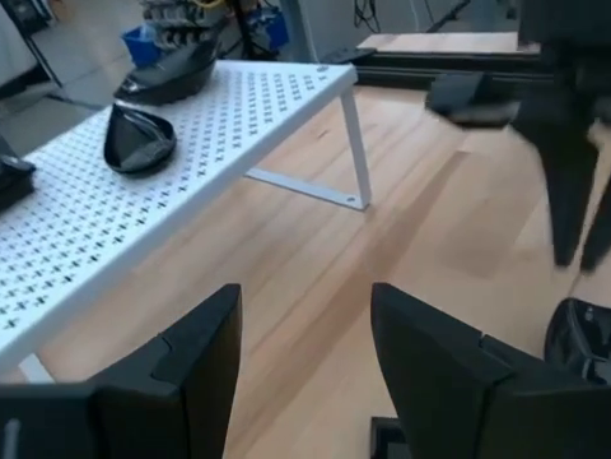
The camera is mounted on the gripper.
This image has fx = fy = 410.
the teardrop lateral side	left
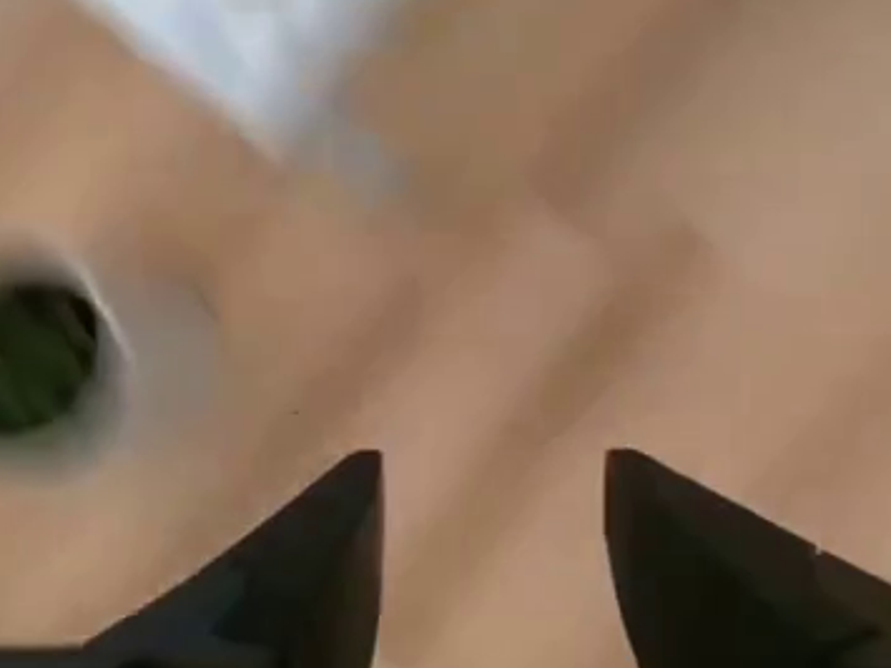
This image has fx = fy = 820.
the green plant lateral side	left
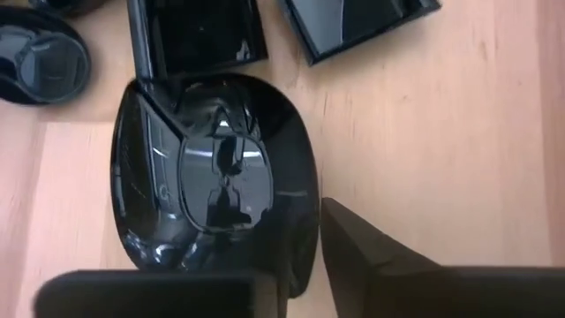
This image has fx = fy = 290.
the rounded leaf-shaped plate at (x=213, y=177) lateral side	left
